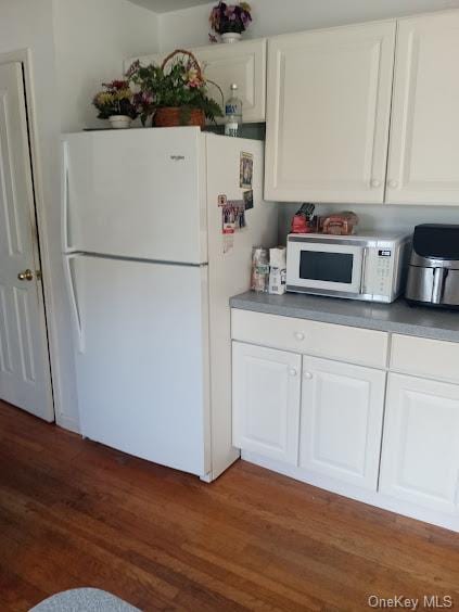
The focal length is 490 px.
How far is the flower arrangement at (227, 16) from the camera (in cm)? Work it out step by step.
Opposite edges: (209, 18), (252, 18)
Real size ≈ 21.9 cm
Apparent size = 252 - 209 = 43 px
Depth = focal length · real size / apparent size = 490 · 21.9 / 43 = 249.6 cm
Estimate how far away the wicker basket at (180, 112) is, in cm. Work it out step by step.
Opposite edges: (180, 48), (178, 126)
Real size ≈ 34.1 cm
Apparent size = √((180 - 178)² + (126 - 48)²) = 78 px
Depth = focal length · real size / apparent size = 490 · 34.1 / 78 = 214.2 cm
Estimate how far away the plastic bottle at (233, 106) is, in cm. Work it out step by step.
Opposite edges: (234, 83), (232, 136)
Real size ≈ 25.2 cm
Apparent size = √((234 - 232)² + (136 - 83)²) = 53 px
Depth = focal length · real size / apparent size = 490 · 25.2 / 53 = 233.0 cm
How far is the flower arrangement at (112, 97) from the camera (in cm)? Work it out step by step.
Opposite edges: (92, 101), (135, 101)
Real size ≈ 21.1 cm
Apparent size = 135 - 92 = 43 px
Depth = focal length · real size / apparent size = 490 · 21.1 / 43 = 240.4 cm
